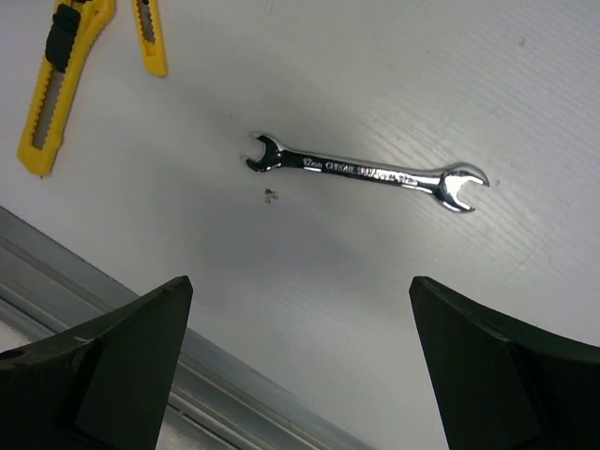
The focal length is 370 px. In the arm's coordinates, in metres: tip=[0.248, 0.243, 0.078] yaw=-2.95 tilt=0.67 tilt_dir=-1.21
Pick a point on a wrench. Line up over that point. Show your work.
Wrench: pixel (367, 173)
Where the gripper would land: (319, 238)
Error right in the picture: about 0.028 m
Error up in the picture: about 0.041 m
Picture right, in the arm's axes = (cos(yaw), sin(yaw)) = (cos(-2.95), sin(-2.95)) = (-0.982, -0.190)
Picture up, in the arm's axes = (-sin(yaw), cos(yaw)) = (0.190, -0.982)
Move = error right * picture right + error up * picture up = 0.028 * (-0.982, -0.190) + 0.041 * (0.190, -0.982) = (-0.020, -0.046) m
Goal = tip + move = (0.248, 0.243) + (-0.020, -0.046) = (0.228, 0.197) m
Distance to move = sqrt((-0.020)^2 + (-0.046)^2) = 0.050 m
Lined up to begin with (within 0.02 m)? 0.050 >= 0.02, so no
